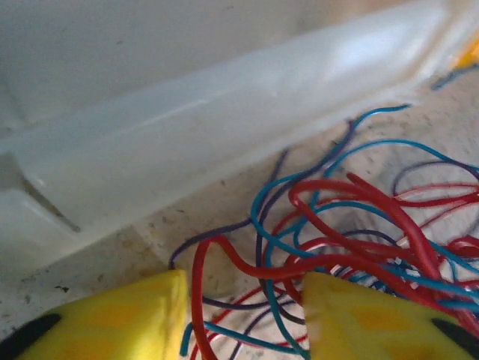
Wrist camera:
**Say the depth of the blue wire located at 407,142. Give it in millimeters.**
roughly 127 millimeters

